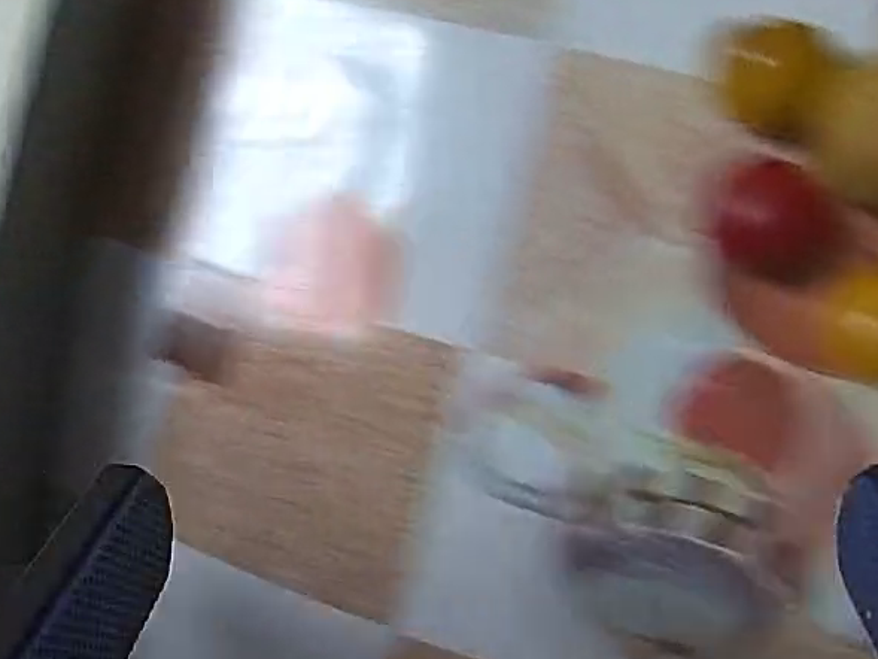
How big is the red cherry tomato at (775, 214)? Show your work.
Physical span ~ 2.1 cm
Edge pixels: (759, 273), (791, 161)
Apparent span = sqrt((791 - 759)**2 + (273 - 161)**2) = 116 px
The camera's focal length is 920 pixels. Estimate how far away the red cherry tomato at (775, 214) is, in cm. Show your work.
Depth = focal length * physical span / apparent span = 920 * 2.1 / 116 = 16.7 cm
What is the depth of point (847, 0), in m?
0.17
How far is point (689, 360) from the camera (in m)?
0.17
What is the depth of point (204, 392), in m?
0.20
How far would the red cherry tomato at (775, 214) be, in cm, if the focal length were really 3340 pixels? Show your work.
Depth = focal length * physical span / apparent span = 3340 * 2.1 / 116 = 60.5 cm
